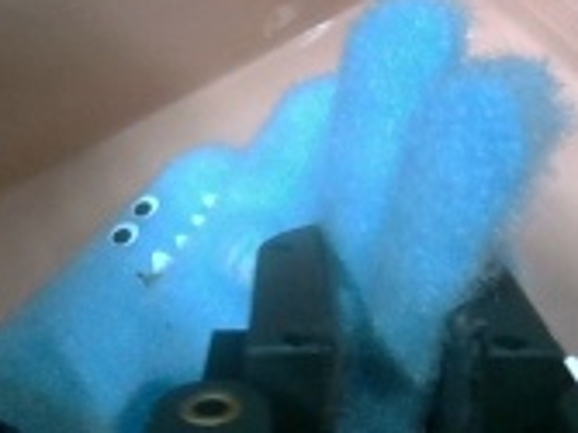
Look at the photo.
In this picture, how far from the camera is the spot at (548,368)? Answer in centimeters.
7.1 cm
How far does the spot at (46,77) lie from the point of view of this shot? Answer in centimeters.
20.8 cm
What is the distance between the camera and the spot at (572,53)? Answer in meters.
0.230 m
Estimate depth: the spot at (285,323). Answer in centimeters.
7.5 cm
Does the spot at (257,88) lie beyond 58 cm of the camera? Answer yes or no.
no
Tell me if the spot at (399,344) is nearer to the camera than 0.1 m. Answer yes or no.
yes
